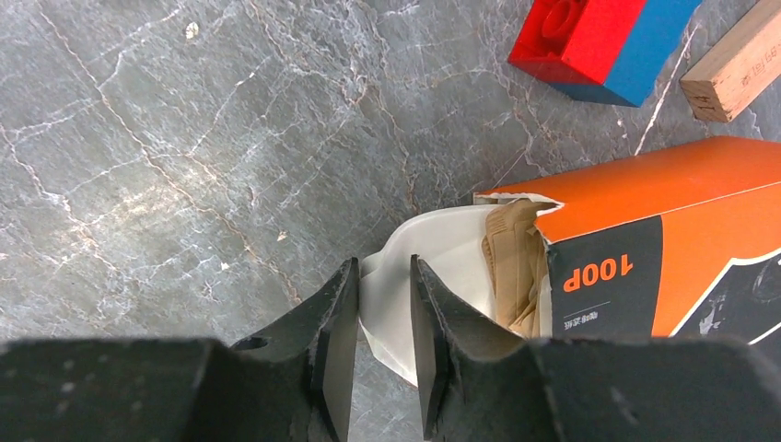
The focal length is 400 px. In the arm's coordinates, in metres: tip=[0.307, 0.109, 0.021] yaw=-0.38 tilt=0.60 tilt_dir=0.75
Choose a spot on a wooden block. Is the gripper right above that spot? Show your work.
Wooden block: pixel (739, 68)
Going straight down, the gripper lands at: (384, 267)
Offset right in the image ≈ 0.151 m
Offset up in the image ≈ 0.070 m
Image right, in the arm's axes = (cos(yaw), sin(yaw)) = (cos(-0.38), sin(-0.38)) = (0.929, -0.371)
Image up, in the arm's axes = (-sin(yaw), cos(yaw)) = (0.371, 0.929)
Move = offset right × image right + offset up × image up = 0.151 × (0.929, -0.371) + 0.070 × (0.371, 0.929) = (0.166, 0.009) m
New position = tip + move = (0.307, 0.109) + (0.166, 0.009) = (0.473, 0.118) m
Distance to move = √(0.166² + 0.009²) = 0.166 m
Lined up (within 0.02 m)? 0.166 ≥ 0.02, so no
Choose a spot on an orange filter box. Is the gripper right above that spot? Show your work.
Orange filter box: pixel (659, 229)
Going straight down, the gripper lands at: (384, 267)
Offset right in the image ≈ 0.081 m
Offset up in the image ≈ 0.021 m
Image right, in the arm's axes = (cos(yaw), sin(yaw)) = (cos(-0.38), sin(-0.38)) = (0.929, -0.371)
Image up, in the arm's axes = (-sin(yaw), cos(yaw)) = (0.371, 0.929)
Move = offset right × image right + offset up × image up = 0.081 × (0.929, -0.371) + 0.021 × (0.371, 0.929) = (0.083, -0.011) m
New position = tip + move = (0.307, 0.109) + (0.083, -0.011) = (0.390, 0.098) m
Distance to move = √(0.083² + (-0.011)²) = 0.084 m
Lined up (within 0.02 m)? 0.084 ≥ 0.02, so no
